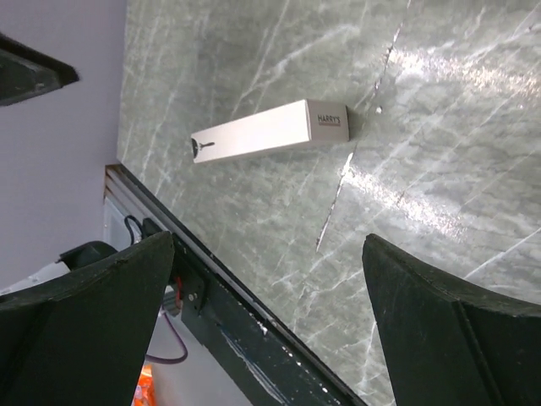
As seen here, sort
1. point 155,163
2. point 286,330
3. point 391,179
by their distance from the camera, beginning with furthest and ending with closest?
point 155,163
point 286,330
point 391,179

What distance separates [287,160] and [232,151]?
6.2 cm

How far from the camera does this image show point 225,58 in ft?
1.310

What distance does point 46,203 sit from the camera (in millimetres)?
646

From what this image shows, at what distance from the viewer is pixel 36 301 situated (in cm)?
7.4

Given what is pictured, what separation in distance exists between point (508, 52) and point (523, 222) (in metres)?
0.109

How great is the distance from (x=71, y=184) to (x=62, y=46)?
25.9 centimetres

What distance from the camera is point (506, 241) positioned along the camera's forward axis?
221mm

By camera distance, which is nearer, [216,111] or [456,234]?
[456,234]

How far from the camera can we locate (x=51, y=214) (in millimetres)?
662

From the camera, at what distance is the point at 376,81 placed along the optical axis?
0.271 meters

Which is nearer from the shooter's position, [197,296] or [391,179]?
[391,179]

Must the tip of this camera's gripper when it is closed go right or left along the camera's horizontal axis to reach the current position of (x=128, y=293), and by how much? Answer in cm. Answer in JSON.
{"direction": "left", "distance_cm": 4.3}

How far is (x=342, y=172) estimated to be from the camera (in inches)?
12.01

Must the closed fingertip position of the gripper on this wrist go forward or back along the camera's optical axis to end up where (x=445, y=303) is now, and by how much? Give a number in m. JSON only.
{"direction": "back", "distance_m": 0.073}

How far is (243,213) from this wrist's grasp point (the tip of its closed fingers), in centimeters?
26.3

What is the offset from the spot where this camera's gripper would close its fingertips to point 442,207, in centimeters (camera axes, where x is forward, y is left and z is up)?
(9.9, -12.9, 1.4)

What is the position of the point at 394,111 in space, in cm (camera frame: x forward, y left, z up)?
(26.5, -9.4, 7.2)

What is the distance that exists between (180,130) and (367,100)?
30.4 cm

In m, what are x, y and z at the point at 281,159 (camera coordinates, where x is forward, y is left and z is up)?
(0.355, -0.005, 0.044)

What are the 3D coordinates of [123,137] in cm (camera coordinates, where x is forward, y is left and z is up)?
(63.3, 29.3, 12.2)

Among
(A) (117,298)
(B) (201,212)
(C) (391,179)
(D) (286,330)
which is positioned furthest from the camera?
(B) (201,212)

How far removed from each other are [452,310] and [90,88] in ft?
2.280

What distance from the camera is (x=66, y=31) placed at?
1.783 ft

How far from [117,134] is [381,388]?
64.6 centimetres

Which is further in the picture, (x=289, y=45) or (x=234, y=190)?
(x=234, y=190)

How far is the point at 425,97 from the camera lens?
247mm
